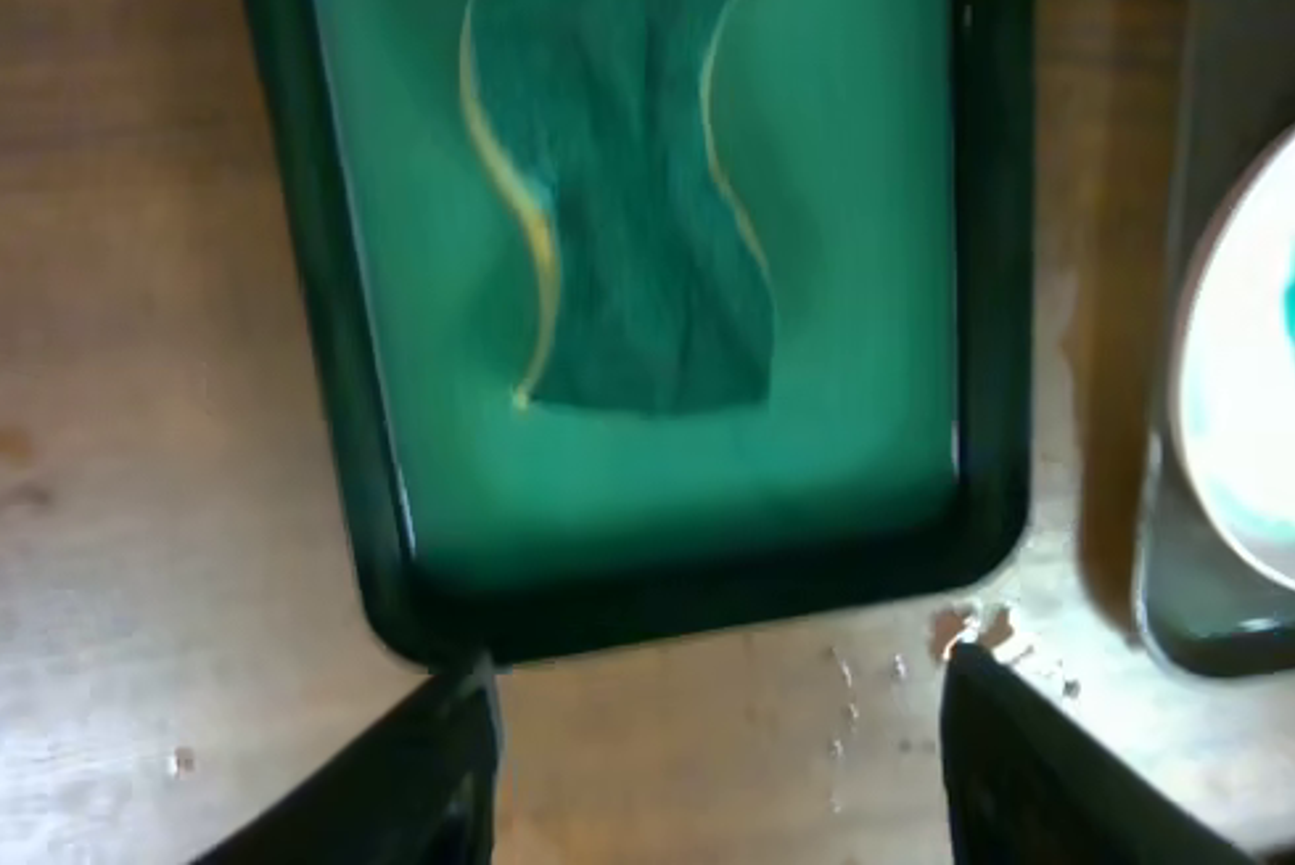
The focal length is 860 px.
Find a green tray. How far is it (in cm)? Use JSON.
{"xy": [561, 535], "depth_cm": 26.5}
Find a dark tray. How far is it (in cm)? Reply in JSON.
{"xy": [593, 612], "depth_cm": 25.7}
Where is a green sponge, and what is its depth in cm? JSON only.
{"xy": [593, 33], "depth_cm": 21.0}
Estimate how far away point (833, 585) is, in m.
0.262
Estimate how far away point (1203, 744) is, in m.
0.340
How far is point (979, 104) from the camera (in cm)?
24.4
